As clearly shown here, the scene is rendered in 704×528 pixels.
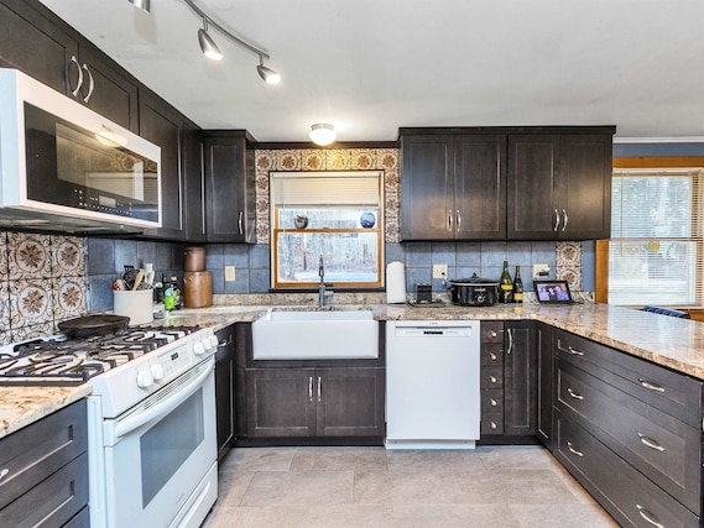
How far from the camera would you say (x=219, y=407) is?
2258 mm

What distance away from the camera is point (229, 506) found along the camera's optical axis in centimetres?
194

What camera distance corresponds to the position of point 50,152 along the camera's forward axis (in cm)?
123

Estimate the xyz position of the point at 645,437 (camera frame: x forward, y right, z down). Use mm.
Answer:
(1474, 1157, 683)

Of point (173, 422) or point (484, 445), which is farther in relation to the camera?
point (484, 445)

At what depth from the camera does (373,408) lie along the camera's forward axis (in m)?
2.44

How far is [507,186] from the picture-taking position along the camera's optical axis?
2.75m

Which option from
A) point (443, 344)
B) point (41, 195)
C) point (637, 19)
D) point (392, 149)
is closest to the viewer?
point (41, 195)

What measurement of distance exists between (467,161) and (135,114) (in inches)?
81.8

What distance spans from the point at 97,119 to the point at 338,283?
1974 mm

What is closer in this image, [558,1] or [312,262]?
[558,1]

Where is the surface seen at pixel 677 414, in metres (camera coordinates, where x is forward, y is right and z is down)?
(1.32, 1.15, 0.53)

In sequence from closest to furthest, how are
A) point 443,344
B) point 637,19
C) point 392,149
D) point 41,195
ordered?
point 41,195
point 637,19
point 443,344
point 392,149

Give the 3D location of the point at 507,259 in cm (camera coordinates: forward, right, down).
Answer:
(303, 125, -4)

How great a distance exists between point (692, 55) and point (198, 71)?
2305 mm

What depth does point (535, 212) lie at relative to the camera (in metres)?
2.75

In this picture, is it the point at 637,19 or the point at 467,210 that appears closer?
the point at 637,19

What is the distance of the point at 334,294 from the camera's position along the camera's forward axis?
121 inches

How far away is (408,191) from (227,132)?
1382 mm

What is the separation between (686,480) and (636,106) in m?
2.10

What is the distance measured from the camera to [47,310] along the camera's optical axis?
6.01 feet

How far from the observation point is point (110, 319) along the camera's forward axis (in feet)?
6.08

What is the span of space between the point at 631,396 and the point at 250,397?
2045 millimetres
